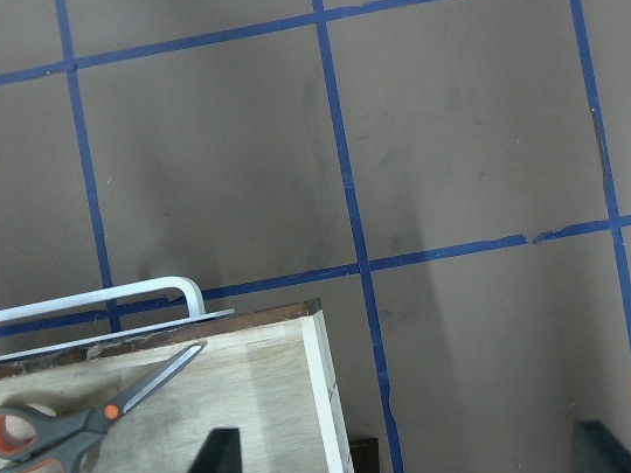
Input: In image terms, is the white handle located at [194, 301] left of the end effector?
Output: Yep.
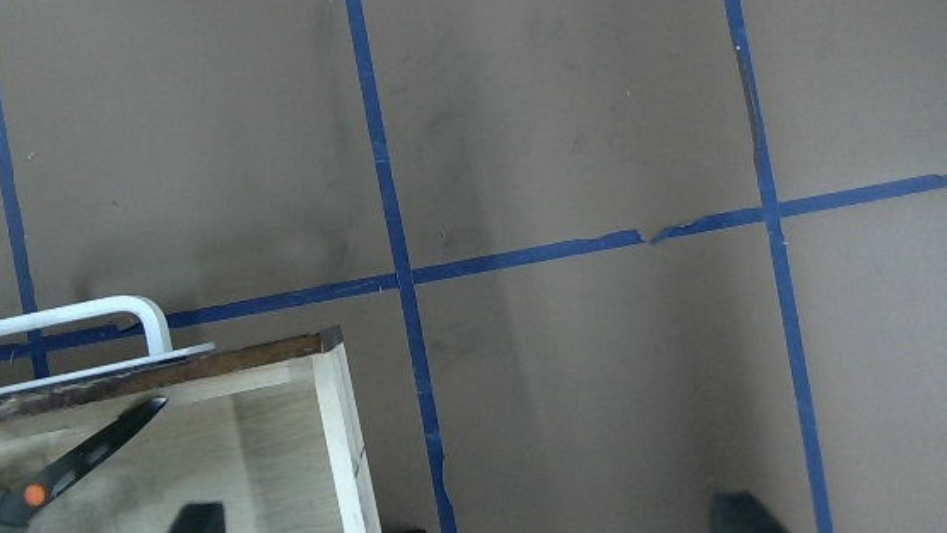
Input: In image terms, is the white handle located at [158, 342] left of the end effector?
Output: Yep.
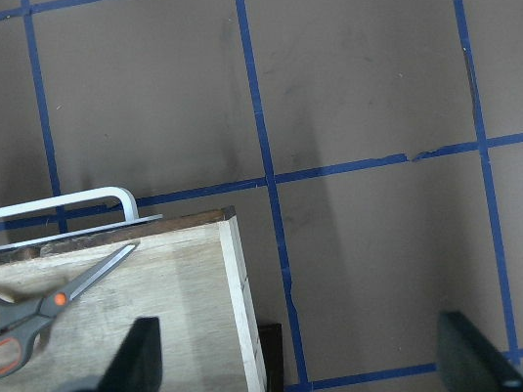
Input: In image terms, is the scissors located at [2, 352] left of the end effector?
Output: Yep.
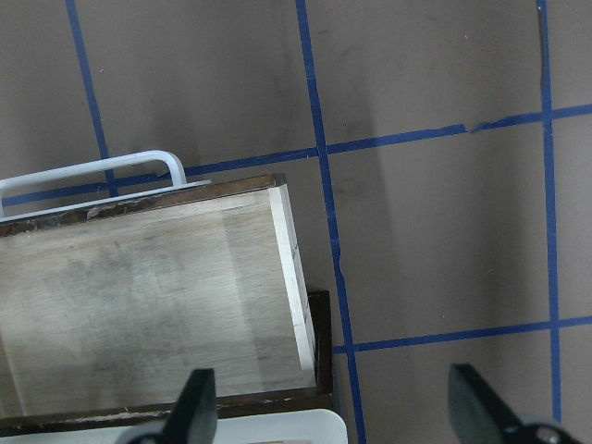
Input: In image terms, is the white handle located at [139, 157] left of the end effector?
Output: Yep.
